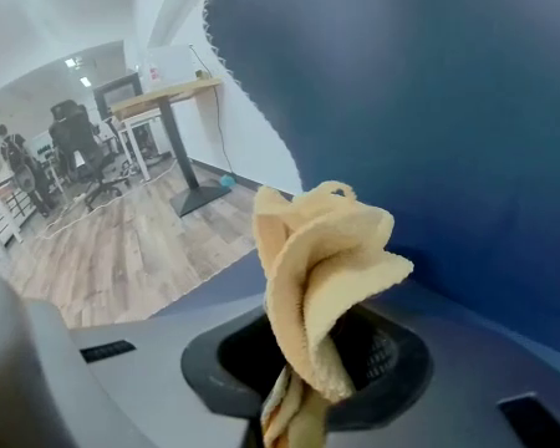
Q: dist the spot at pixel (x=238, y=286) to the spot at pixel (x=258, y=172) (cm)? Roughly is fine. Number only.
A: 98
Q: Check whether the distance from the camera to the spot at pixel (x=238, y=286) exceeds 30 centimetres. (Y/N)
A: N
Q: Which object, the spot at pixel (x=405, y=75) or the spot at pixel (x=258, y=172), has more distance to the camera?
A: spot at pixel (x=258, y=172)
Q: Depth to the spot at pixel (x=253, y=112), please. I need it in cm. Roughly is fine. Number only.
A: 83
